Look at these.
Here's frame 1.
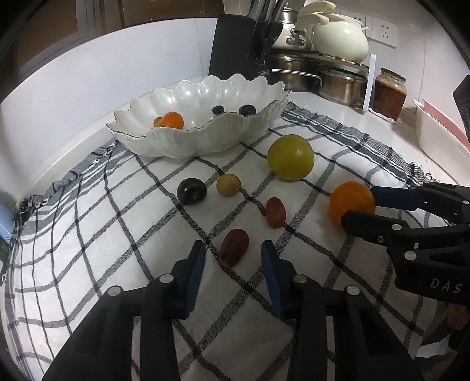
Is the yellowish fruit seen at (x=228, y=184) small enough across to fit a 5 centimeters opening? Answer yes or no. Yes.
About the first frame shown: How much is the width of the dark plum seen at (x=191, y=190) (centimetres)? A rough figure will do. 3 centimeters.
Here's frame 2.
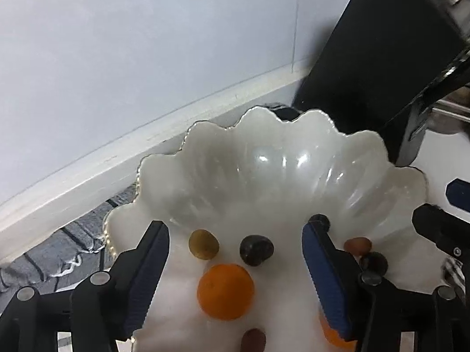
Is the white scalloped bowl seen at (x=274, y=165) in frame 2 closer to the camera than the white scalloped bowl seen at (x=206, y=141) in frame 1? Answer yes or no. No.
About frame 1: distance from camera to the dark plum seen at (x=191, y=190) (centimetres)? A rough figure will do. 16 centimeters.
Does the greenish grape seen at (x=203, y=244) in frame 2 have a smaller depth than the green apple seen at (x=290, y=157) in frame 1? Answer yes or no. No.
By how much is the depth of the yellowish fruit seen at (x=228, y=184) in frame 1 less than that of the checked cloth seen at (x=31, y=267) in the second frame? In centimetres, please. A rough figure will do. 5 centimeters.
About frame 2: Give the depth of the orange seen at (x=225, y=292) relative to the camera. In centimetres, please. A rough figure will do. 18 centimeters.
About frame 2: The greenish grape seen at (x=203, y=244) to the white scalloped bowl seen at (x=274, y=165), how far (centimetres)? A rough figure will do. 11 centimeters.
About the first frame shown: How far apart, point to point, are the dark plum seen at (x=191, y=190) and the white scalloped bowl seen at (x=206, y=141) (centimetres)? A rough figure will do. 5 centimeters.
